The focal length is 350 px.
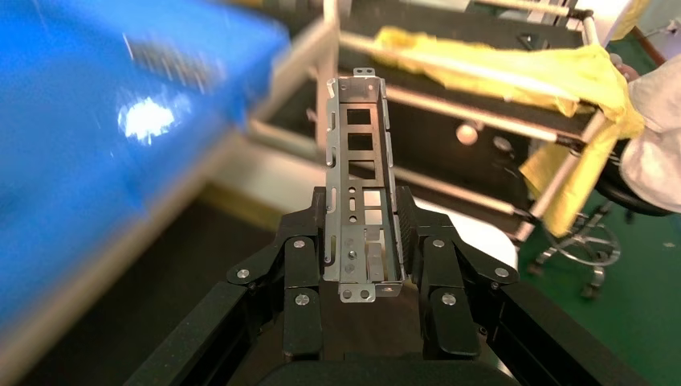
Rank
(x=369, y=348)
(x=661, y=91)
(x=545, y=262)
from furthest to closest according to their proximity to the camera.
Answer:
(x=545, y=262), (x=661, y=91), (x=369, y=348)

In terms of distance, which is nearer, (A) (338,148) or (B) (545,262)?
(A) (338,148)

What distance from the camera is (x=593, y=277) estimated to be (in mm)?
1339

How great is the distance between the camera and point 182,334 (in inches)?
3.29

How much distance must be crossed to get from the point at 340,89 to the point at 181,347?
0.150 meters

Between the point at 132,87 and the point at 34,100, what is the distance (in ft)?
0.268

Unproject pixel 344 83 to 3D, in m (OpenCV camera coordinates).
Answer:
(0.002, -0.063, 0.193)

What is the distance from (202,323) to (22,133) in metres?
0.323

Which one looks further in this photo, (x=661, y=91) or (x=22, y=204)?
(x=661, y=91)

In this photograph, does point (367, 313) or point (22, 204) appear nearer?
point (22, 204)

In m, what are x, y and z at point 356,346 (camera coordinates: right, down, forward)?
(0.016, 0.158, 0.369)

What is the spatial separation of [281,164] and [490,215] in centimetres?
73.3

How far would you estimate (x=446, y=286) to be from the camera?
0.099 metres

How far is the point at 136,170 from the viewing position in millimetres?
233

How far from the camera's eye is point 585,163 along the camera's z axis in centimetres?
86.6

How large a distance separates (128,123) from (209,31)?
0.453 feet

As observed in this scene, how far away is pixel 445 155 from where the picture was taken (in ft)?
4.342

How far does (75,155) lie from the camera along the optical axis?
289 millimetres

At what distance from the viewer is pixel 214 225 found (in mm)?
481

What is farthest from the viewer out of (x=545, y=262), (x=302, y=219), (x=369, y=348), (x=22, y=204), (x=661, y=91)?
(x=545, y=262)

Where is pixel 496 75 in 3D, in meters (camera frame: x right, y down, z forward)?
(0.382, -0.298, 0.855)

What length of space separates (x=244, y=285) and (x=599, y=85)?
3.248ft

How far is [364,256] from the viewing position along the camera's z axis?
0.143 metres
